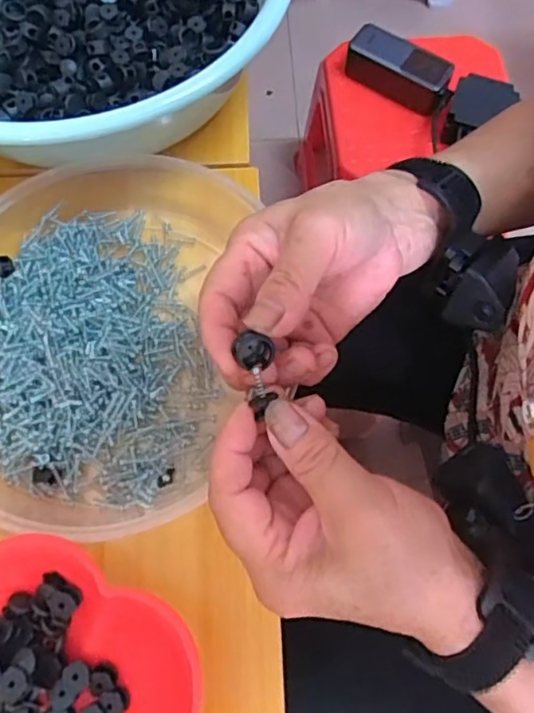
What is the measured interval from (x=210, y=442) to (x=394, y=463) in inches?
23.17

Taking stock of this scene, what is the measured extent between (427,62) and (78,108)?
473mm

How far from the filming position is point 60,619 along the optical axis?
0.313m

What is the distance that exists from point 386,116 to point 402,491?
0.602 metres

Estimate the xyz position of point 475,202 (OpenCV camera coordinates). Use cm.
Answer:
(11.6, -8.6, 31.5)

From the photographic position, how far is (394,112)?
0.717 meters

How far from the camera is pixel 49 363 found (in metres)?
0.344

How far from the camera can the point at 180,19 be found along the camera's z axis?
0.435 m

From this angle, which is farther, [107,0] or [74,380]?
[107,0]

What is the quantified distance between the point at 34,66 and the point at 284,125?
89.5 cm

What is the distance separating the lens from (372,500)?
0.229 meters

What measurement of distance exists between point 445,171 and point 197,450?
0.699ft

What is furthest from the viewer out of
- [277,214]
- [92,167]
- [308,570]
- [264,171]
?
[264,171]

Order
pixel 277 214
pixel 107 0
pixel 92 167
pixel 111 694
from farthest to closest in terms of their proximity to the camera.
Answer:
pixel 107 0 > pixel 92 167 > pixel 111 694 > pixel 277 214

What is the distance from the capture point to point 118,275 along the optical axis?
389 mm

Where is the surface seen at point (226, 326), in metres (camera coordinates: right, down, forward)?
(-0.018, -0.014, 0.270)

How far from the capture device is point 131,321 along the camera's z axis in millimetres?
374

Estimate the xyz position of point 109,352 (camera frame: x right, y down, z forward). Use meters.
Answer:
(-0.092, -0.004, 0.359)

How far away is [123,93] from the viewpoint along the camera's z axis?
43.0 cm

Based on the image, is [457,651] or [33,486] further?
[33,486]

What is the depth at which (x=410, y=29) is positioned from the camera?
3.785 feet

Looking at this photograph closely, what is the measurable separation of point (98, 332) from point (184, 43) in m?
0.241

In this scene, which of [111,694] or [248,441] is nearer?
[248,441]
